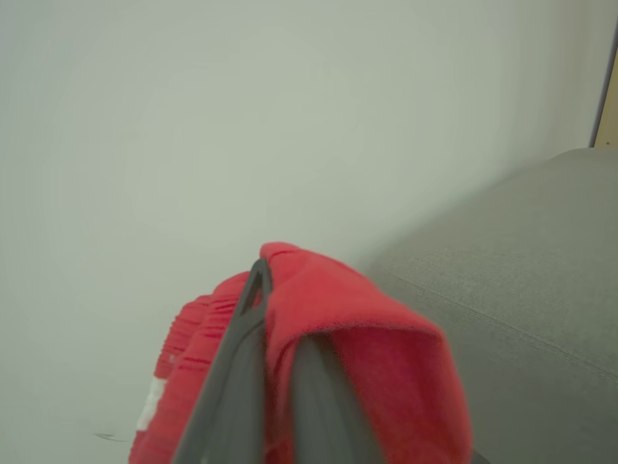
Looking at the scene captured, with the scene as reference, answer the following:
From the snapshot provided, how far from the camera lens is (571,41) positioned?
1.076 meters

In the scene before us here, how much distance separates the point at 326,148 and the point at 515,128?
0.758m

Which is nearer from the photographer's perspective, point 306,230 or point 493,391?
point 493,391

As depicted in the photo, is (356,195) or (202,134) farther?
(356,195)

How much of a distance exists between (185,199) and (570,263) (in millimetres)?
544

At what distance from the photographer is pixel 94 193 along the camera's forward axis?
35.4cm

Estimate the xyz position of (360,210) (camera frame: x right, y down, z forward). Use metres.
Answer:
(0.108, -0.044, 0.660)

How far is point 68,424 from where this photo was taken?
0.411m

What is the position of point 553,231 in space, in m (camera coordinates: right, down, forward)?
(0.397, -0.001, 0.531)

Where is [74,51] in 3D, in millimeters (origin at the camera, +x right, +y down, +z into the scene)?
(-251, -195, 303)

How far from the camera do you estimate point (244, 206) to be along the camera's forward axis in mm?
488

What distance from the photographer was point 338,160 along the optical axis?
1.910ft

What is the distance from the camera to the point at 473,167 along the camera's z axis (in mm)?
893

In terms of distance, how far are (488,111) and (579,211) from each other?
392 mm

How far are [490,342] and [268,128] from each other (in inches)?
16.68

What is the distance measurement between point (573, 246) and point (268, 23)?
55.4 cm

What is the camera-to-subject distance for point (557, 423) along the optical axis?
36.8 centimetres

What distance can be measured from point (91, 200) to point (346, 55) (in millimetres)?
449

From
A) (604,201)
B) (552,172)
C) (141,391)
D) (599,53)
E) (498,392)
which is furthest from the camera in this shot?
(599,53)

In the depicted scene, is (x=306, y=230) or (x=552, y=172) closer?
(x=306, y=230)

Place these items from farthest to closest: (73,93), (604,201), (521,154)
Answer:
(521,154) → (604,201) → (73,93)

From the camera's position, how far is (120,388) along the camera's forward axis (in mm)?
446

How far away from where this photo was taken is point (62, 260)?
352 millimetres
